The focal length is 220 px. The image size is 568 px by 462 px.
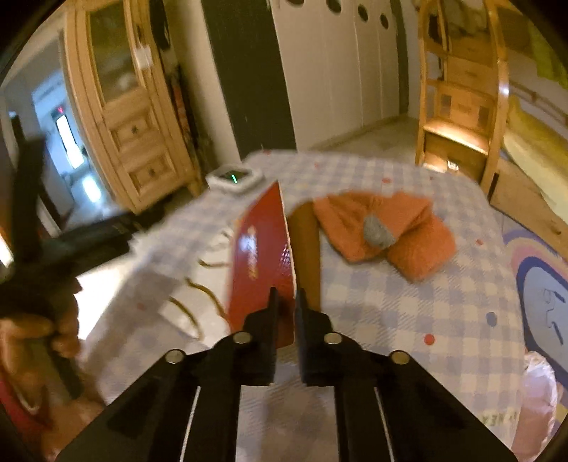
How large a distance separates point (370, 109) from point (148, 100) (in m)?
1.64

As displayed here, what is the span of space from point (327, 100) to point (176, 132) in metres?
0.95

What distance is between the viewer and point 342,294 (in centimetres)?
17.0

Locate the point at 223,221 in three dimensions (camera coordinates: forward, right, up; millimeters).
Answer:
(266, -79, 26)

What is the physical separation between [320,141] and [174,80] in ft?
3.44

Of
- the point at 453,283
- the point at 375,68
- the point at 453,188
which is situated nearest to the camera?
the point at 453,283

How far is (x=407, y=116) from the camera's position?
1967mm

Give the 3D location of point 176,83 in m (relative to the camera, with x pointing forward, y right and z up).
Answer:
(0.949, -0.672, 0.967)

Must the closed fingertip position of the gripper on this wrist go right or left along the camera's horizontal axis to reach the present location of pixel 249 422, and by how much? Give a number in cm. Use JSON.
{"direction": "left", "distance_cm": 2.6}

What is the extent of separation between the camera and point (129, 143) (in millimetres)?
756

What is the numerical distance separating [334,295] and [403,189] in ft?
0.62

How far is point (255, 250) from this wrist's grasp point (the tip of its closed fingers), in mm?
48

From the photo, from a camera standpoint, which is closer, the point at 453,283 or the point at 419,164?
the point at 453,283

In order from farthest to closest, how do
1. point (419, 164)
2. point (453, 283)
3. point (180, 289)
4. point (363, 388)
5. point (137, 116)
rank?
point (419, 164), point (137, 116), point (180, 289), point (453, 283), point (363, 388)

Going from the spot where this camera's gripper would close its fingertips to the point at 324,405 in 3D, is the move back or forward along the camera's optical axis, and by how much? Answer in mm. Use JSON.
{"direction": "back", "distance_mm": 19}

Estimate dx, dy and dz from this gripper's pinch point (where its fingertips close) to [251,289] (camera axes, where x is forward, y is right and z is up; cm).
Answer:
(1.1, -2.4, 0.6)

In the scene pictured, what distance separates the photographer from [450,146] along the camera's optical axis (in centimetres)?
91.5

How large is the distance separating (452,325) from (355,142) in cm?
161.2

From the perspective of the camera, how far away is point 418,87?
1631 mm

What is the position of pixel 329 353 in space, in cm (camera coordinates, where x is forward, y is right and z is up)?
(7.2, 1.6, -4.1)

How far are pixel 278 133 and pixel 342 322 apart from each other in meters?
1.17

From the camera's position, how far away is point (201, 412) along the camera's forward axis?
4.3 centimetres

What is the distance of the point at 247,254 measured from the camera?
0.16 m

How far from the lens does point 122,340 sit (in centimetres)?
15.8

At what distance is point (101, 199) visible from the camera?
1470 millimetres
